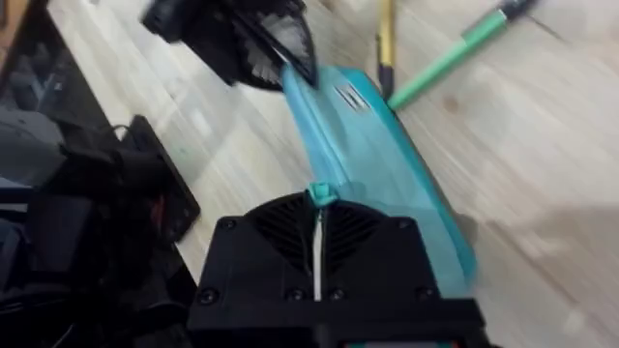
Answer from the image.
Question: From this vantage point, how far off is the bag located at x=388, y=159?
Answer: 27.4 cm

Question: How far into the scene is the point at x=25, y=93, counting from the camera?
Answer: 279.0 cm

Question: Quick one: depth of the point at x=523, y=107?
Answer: 27.5 cm

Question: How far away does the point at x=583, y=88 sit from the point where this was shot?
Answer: 25.6 cm

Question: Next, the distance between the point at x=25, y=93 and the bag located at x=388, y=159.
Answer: 348.3 cm

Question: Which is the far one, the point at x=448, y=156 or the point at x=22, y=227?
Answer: the point at x=22, y=227

